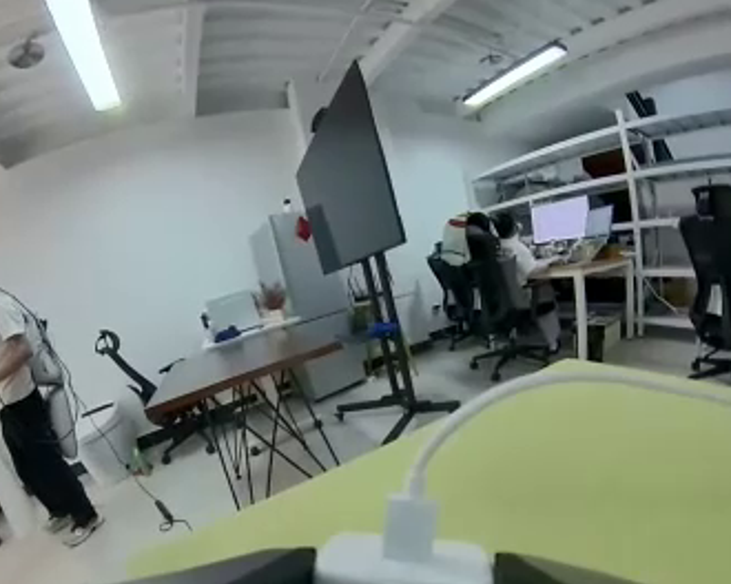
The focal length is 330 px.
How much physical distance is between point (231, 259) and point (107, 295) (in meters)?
1.06

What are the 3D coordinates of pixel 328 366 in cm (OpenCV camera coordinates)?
(-31.6, 61.2, 278.1)

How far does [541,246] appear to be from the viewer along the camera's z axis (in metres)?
2.87

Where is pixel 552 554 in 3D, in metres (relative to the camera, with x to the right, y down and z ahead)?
(0.107, 0.145, 0.133)

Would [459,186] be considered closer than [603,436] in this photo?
No

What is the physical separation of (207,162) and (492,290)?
2.58 metres

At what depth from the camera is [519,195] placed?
4.12 meters

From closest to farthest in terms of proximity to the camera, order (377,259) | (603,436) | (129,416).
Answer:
(603,436)
(377,259)
(129,416)

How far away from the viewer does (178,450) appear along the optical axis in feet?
7.65

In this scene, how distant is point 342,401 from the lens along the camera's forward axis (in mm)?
2546

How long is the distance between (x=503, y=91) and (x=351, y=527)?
4764 millimetres

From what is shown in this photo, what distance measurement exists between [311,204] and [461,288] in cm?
162.3

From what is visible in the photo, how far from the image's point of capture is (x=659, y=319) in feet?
7.23

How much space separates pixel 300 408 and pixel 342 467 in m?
2.37

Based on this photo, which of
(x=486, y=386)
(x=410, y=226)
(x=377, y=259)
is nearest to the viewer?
(x=377, y=259)

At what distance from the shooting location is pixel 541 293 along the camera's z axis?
88.75 inches

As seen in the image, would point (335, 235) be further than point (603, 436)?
Yes

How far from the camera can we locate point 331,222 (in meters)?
1.92

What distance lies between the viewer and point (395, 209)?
4.043 ft

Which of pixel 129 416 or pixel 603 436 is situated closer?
pixel 603 436

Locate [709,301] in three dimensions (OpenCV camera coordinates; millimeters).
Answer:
(1737, -79, 1233)

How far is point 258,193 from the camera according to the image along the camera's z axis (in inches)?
120.24

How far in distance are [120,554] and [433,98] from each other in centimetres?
487.5
